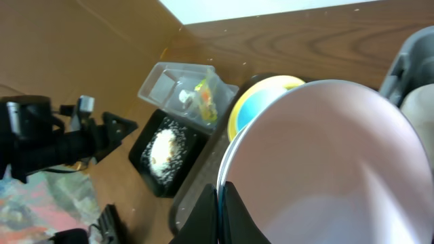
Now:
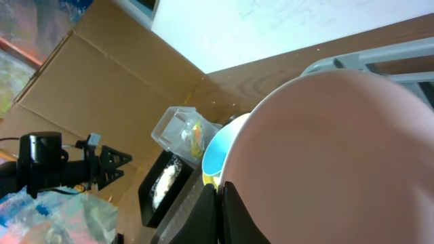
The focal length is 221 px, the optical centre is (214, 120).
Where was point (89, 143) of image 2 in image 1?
[82, 109]
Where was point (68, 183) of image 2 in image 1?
[66, 160]
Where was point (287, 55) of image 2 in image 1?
[310, 12]
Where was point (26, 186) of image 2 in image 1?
[11, 169]
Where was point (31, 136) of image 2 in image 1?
[9, 103]
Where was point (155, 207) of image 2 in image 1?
[157, 175]
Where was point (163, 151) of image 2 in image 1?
[154, 113]
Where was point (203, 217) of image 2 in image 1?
on the gripper
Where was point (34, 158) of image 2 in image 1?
[18, 132]
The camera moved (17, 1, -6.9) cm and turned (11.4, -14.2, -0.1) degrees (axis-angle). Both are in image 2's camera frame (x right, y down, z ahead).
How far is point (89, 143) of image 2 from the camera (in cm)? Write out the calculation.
In image 1: (82, 109)
Lens distortion: small
Without the rotation = (82, 109) rotated by (-11.4, 14.2, 0.1) degrees = (147, 152)
Parallax in x = 147 - 89 = 58 px
Pixels from centre = 147 - 214 = -67 px
Depth = (focal length * move right - pixels from centre * move ahead) / parallax = (221 * 17 - (-67) * (-6.9)) / 58 = (3757 - 462.3) / 58 = 3294.7 / 58 = 56.8 cm
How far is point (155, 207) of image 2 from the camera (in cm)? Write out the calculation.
In image 1: (157, 175)
Lens distortion: small
Without the rotation = (157, 175) rotated by (-11.4, 14.2, 0.1) degrees = (211, 222)
Parallax in x = 211 - 155 = 56 px
Pixels from centre = 211 - 214 = -3 px
Depth = (focal length * move right - pixels from centre * move ahead) / parallax = (221 * 17 - (-3) * (-6.9)) / 56 = (3757 - 20.7) / 56 = 3736.3 / 56 = 66.7 cm
